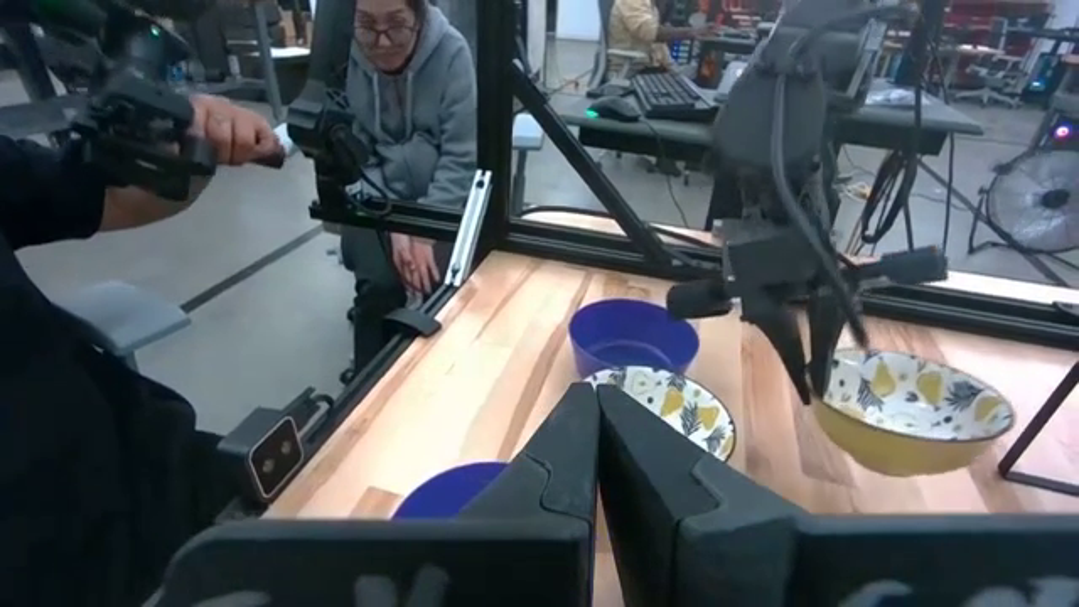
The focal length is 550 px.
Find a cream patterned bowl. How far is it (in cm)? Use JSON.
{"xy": [668, 393], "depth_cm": 43.3}
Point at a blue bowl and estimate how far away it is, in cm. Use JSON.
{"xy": [628, 334], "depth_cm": 54.0}
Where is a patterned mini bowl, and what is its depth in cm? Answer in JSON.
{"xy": [907, 413], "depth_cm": 40.0}
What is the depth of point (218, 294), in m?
2.067
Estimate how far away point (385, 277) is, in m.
1.289
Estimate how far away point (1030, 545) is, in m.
0.036
